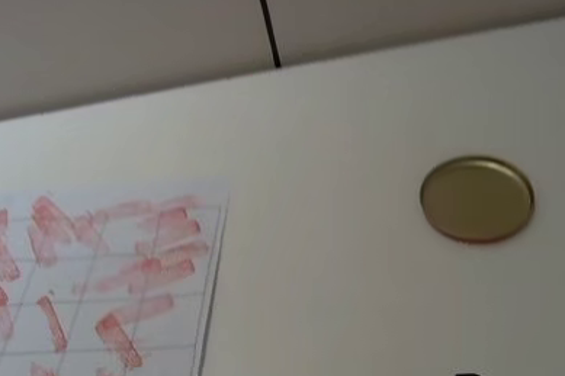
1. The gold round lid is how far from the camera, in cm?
33.7 cm.
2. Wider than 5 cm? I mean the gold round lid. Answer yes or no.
Yes.
